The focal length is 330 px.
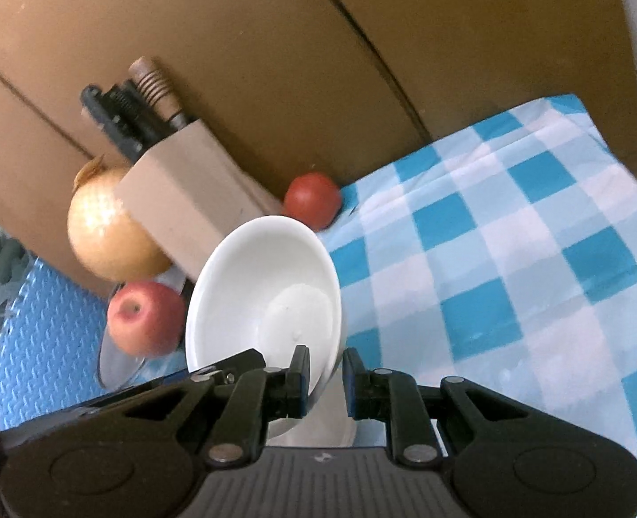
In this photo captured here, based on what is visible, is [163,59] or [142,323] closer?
[142,323]

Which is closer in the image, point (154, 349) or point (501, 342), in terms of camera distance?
point (501, 342)

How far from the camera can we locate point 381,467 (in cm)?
5.1

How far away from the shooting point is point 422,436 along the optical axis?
6.0 centimetres

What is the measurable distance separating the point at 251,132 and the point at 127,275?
226mm

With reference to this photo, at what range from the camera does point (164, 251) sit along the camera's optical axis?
34.9 cm

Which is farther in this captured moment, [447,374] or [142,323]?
[142,323]

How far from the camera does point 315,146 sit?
15.46 inches

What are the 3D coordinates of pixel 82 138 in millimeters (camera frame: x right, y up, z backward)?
(-333, 176, -360)

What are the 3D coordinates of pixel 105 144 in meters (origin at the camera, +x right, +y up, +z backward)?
(-0.292, 0.163, -0.371)

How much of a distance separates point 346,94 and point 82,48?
0.337 meters

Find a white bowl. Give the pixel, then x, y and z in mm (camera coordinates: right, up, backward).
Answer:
(266,289), at (-30, -18, -193)

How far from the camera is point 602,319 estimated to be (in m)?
0.158

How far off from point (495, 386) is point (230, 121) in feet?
1.242

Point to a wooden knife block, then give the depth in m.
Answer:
(186,205), 0.288 m

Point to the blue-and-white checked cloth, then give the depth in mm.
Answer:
(496,281), 229 mm

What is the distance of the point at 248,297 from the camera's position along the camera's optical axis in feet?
0.634

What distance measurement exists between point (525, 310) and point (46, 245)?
808 mm

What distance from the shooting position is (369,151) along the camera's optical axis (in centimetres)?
39.8

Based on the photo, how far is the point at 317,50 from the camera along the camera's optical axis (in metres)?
0.305
